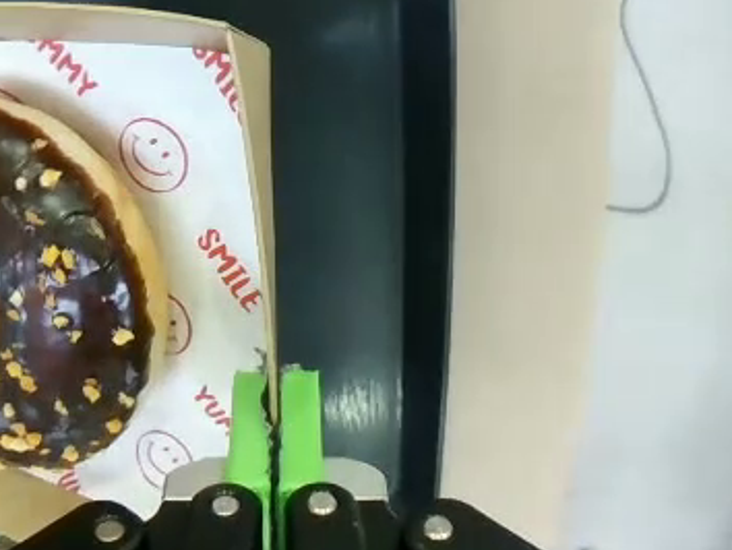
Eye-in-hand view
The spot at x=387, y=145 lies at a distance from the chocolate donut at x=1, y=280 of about 21.8 centimetres.
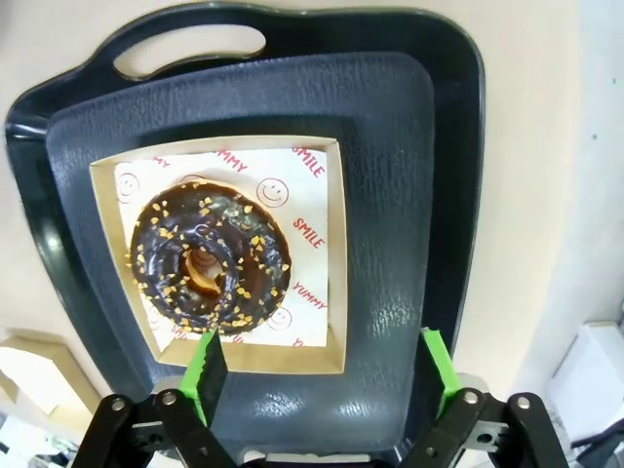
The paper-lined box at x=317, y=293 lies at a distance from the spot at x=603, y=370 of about 161.9 centimetres.
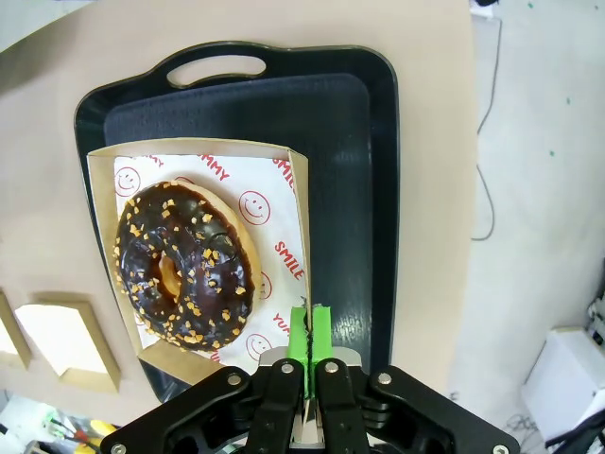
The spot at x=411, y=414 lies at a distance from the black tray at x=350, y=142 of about 23.3 centimetres.
